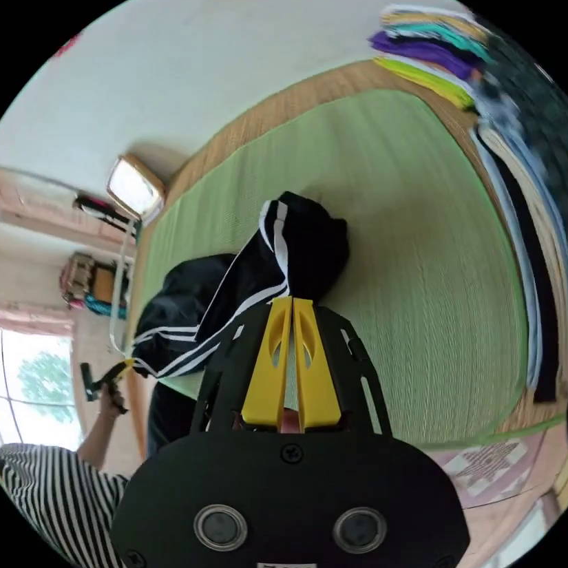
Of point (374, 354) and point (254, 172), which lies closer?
point (374, 354)

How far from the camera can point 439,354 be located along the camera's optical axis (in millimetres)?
147

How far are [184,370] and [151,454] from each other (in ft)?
0.894

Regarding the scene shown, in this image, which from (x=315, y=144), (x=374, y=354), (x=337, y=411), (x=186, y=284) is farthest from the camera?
(x=186, y=284)

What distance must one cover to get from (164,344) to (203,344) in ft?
0.668

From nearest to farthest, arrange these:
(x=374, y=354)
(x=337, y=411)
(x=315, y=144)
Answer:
1. (x=337, y=411)
2. (x=374, y=354)
3. (x=315, y=144)

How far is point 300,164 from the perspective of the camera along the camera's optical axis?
31.7cm

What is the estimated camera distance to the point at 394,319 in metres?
0.183

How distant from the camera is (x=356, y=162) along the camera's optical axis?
0.253 metres

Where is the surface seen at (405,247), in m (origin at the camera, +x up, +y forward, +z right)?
(0.045, 0.193, 0.137)

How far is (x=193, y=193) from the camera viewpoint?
0.557m

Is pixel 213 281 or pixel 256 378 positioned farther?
pixel 213 281

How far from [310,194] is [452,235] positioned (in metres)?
0.211

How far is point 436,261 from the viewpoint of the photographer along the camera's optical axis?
169 mm

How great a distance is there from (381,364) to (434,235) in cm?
15.8

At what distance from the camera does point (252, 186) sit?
0.381 meters

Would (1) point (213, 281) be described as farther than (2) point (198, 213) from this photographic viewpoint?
No

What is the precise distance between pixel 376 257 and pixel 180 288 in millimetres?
425

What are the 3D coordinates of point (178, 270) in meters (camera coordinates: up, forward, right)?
(0.040, 0.455, -0.270)

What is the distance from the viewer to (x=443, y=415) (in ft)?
0.408

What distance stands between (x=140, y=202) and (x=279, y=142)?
0.826 meters

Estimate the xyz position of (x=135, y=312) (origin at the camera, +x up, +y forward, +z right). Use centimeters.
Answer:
(-11.0, 70.6, -65.9)

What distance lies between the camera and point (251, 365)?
0.073m
